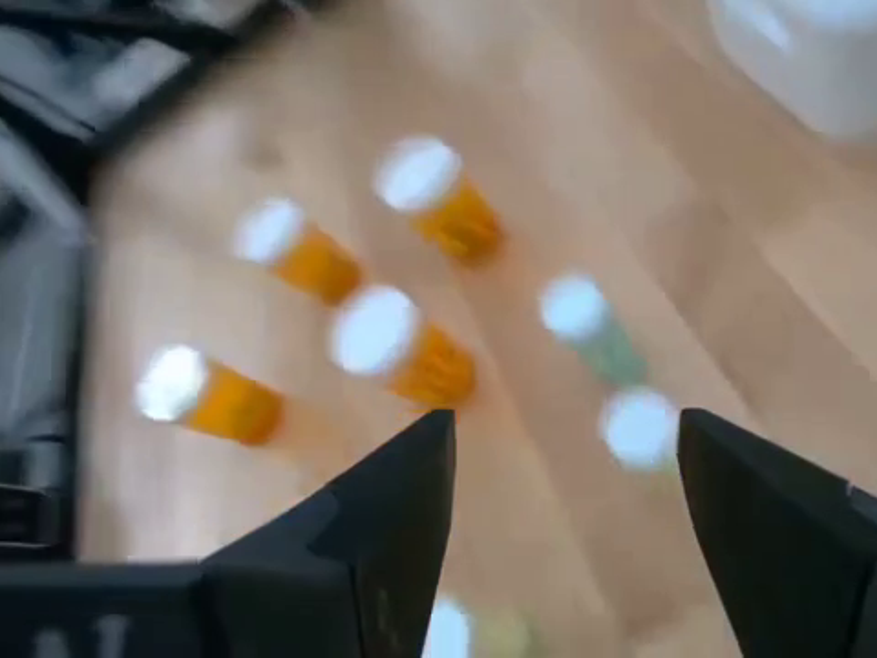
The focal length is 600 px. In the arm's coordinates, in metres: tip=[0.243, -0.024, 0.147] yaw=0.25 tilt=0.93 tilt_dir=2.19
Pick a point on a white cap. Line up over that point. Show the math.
White cap: pixel (172, 384)
Going straight down, the gripper lands at: (722, 546)
Offset right in the image ≈ -0.285 m
Offset up in the image ≈ 0.097 m
Image right, in the arm's axes = (cos(yaw), sin(yaw)) = (cos(0.25), sin(0.25)) = (0.969, 0.247)
Image up, in the arm's axes = (-sin(yaw), cos(yaw)) = (-0.247, 0.969)
Move = offset right * image right + offset up * image up = -0.285 * (0.969, 0.247) + 0.097 * (-0.247, 0.969) = (-0.300, 0.024) m
Target = tip + move = (0.243, -0.024) + (-0.300, 0.024) = (-0.057, 0.000) m
Distance to move = sqrt((-0.300)^2 + 0.024^2) = 0.301 m
Lined up to begin with (within 0.02 m)? 0.301 >= 0.02, so no
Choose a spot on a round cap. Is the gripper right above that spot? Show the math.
Round cap: pixel (379, 320)
Going straight down, the gripper lands at: (722, 546)
Offset right in the image ≈ -0.135 m
Offset up in the image ≈ 0.103 m
Image right, in the arm's axes = (cos(yaw), sin(yaw)) = (cos(0.25), sin(0.25)) = (0.969, 0.247)
Image up, in the arm's axes = (-sin(yaw), cos(yaw)) = (-0.247, 0.969)
Move = offset right * image right + offset up * image up = -0.135 * (0.969, 0.247) + 0.103 * (-0.247, 0.969) = (-0.156, 0.066) m
Target = tip + move = (0.243, -0.024) + (-0.156, 0.066) = (0.087, 0.042) m
Distance to move = sqrt((-0.156)^2 + 0.066^2) = 0.169 m
Lined up (within 0.02 m)? 0.169 >= 0.02, so no
